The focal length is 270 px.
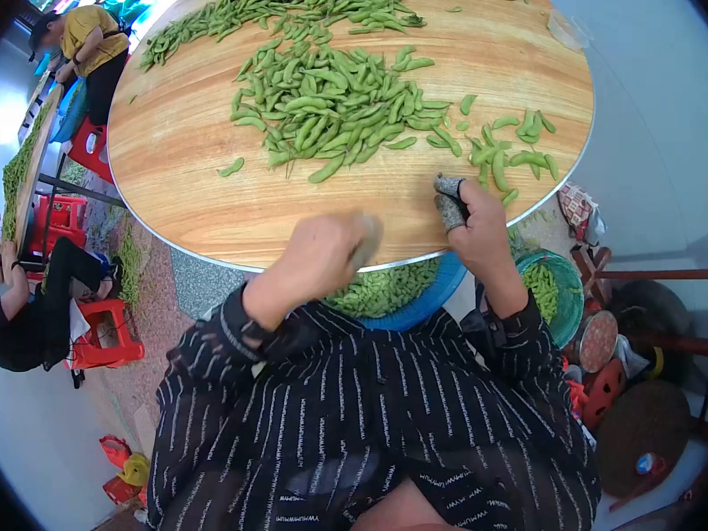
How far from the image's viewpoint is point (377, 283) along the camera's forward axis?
0.499 m

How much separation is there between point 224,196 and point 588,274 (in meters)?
1.358

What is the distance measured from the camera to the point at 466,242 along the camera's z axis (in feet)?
0.811

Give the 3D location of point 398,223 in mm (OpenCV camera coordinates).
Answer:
(51, -47, 303)

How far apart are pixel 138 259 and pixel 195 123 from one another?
50.93 inches

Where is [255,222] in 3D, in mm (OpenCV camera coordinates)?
(-124, -54, 322)

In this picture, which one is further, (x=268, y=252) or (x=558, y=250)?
(x=558, y=250)

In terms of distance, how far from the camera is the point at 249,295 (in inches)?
9.88

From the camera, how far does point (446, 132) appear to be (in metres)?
0.297

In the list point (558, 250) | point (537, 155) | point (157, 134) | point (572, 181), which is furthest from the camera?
point (558, 250)

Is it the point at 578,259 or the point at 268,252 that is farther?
the point at 578,259

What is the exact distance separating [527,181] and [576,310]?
64.8cm

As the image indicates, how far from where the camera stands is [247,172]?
0.326 m

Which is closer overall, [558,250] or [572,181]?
[572,181]

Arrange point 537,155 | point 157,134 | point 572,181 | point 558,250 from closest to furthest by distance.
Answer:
point 537,155 → point 157,134 → point 572,181 → point 558,250

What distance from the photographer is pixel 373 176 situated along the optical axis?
312 mm

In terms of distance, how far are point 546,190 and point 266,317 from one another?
0.380 metres

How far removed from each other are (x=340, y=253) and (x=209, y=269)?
1095 mm

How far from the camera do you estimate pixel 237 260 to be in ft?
1.074

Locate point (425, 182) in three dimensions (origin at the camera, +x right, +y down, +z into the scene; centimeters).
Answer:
(8.5, -9.9, 30.7)

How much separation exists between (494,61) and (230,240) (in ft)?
1.600

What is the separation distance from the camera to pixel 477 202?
9.25 inches

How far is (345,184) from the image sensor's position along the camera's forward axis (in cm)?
31.4
